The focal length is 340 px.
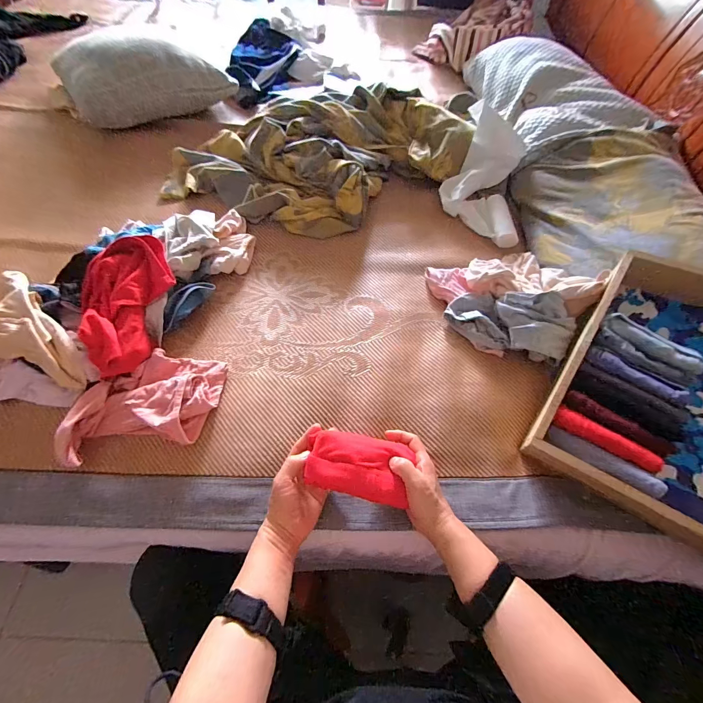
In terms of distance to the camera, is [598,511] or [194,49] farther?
[194,49]

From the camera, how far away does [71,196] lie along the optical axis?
788mm

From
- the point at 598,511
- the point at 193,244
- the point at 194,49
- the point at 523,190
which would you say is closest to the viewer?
the point at 598,511

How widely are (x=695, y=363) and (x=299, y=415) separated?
22.59 inches

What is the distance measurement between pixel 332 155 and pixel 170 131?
50.9 cm

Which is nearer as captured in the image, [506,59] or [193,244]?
[193,244]

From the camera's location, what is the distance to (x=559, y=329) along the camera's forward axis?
57.0 centimetres

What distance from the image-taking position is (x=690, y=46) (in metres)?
0.834

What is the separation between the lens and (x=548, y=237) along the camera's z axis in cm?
70.4

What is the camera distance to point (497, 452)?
0.523 metres

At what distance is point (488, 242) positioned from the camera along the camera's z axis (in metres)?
0.743

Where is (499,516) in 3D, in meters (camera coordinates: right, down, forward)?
(0.209, 0.232, 0.478)

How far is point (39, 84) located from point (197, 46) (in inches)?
19.71

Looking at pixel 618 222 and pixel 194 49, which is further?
pixel 194 49

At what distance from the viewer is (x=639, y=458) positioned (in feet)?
1.449

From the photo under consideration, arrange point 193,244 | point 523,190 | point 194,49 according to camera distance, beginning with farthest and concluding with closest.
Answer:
point 194,49 > point 523,190 > point 193,244

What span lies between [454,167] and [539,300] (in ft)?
1.423

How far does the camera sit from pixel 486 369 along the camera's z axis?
588mm

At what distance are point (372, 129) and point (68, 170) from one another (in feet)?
2.420

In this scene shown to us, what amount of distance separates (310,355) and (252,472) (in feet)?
0.684

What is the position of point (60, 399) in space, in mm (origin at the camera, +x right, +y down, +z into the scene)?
(-456, 75, 533)

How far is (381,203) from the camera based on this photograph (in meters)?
0.787

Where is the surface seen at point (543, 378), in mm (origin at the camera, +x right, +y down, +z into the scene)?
(322, 45, 570)
